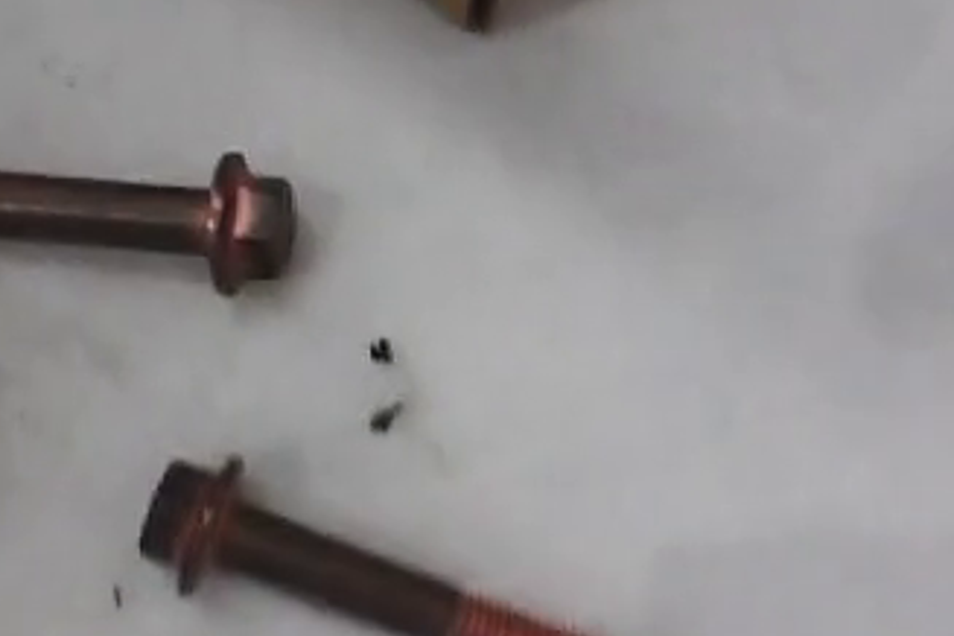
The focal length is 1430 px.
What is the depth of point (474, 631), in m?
0.190
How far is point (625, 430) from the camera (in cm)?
20.1
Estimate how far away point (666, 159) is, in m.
0.206
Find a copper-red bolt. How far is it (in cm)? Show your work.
Position in the image: (205, 526)
Edges: (149, 509), (578, 633)
Apparent size = sqrt((578 - 149)**2 + (633 - 509)**2) = 447 px
True size ~ 5.9 cm
Distance from the camera = focal length * true size / apparent size = 1430 * 5.9 / 447 = 18.9 cm
